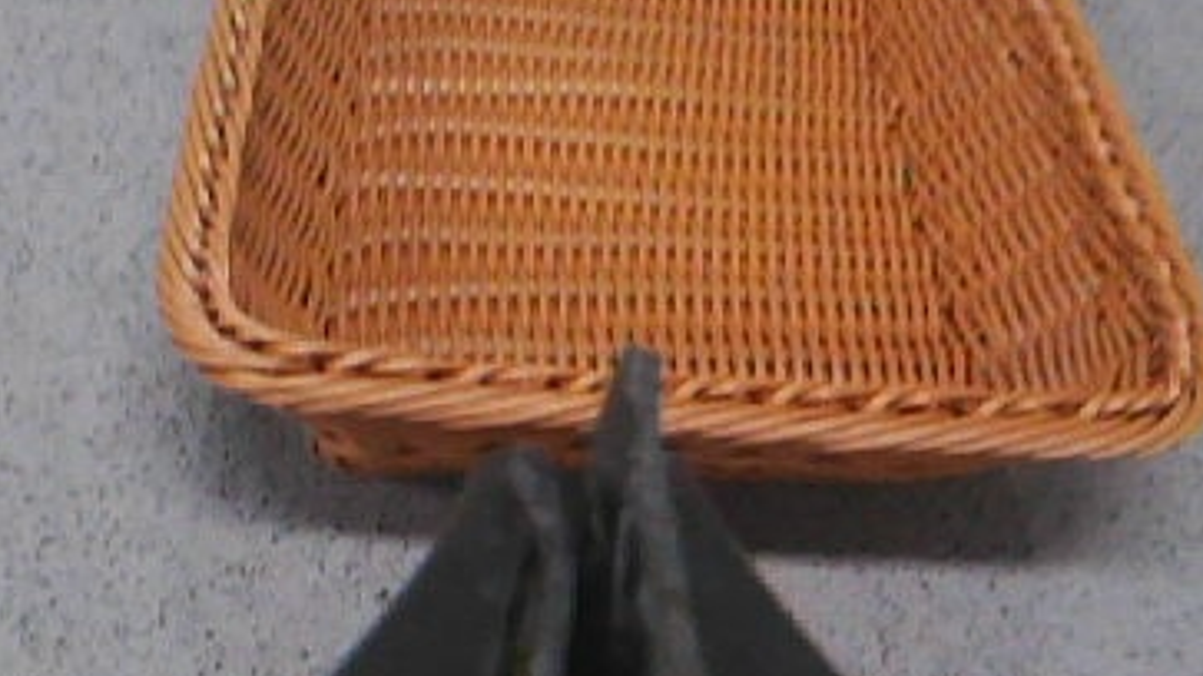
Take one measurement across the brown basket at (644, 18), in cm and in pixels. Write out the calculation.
Real size ≈ 24.4 cm
Edge pixels: (200, 69), (1108, 82)
Size in the image = sqrt((1108 - 200)^2 + (82 - 69)^2) = 908 px
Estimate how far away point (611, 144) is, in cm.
48.4
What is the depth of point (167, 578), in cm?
37.3
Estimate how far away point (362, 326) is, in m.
0.42
